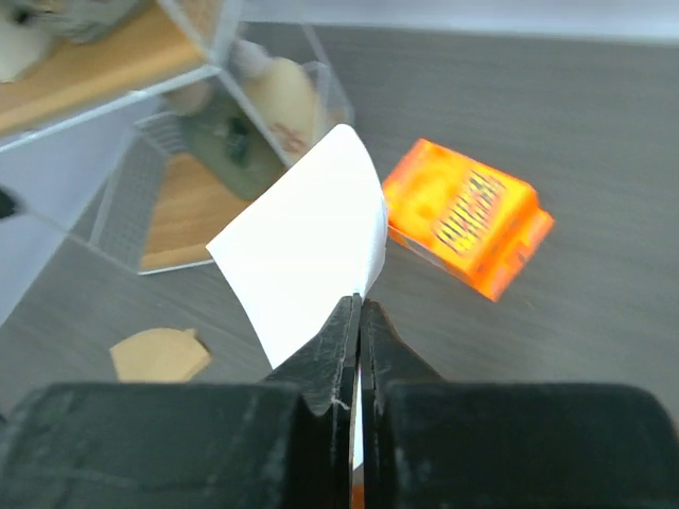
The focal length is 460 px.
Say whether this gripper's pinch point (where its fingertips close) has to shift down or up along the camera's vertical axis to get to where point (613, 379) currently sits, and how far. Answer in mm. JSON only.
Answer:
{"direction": "down", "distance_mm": 83}

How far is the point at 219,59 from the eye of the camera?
0.335 m

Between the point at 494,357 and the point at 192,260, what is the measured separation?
0.390 metres

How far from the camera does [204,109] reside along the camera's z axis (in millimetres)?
484

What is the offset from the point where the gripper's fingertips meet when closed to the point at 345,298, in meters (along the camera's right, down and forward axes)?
(-0.005, -0.004, -0.010)

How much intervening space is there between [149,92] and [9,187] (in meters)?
0.501

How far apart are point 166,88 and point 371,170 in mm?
284

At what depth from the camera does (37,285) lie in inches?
28.38

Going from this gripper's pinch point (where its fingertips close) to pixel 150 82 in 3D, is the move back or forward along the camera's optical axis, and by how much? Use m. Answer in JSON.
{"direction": "forward", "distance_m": 0.202}

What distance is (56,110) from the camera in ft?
1.267

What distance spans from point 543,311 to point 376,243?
0.319 m

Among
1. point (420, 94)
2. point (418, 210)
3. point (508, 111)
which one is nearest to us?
point (418, 210)

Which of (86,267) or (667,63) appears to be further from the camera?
(86,267)

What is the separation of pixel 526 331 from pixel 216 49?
1.115ft

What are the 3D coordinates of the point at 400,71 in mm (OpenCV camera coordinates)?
(82, -244, 608)

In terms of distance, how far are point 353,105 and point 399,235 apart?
240mm

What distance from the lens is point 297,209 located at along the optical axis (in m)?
0.143

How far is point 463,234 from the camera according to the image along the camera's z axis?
0.419 meters

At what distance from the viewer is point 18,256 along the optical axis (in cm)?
75.0

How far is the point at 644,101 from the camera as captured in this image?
17.55 inches

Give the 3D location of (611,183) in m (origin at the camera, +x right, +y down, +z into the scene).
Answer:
(0.262, -0.068, 0.423)

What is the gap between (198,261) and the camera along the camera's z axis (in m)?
0.597

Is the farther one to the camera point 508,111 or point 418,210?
point 508,111

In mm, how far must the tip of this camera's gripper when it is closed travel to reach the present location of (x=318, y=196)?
39

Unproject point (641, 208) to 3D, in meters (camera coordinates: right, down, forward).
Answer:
(0.277, -0.042, 0.402)

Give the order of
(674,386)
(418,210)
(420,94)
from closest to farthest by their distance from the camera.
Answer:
1. (674,386)
2. (418,210)
3. (420,94)

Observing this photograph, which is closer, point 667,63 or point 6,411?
point 667,63
